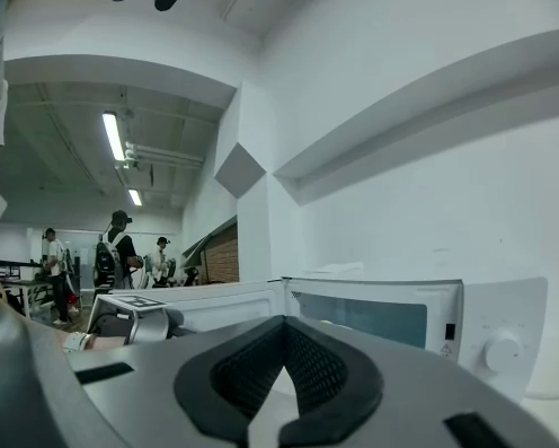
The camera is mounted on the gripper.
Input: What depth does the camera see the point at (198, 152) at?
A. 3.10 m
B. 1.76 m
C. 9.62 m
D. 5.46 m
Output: A.
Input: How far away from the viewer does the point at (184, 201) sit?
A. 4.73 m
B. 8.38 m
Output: A.
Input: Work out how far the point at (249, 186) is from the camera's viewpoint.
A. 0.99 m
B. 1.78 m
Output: A.
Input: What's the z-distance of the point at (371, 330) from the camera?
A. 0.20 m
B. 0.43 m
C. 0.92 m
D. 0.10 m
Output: B.
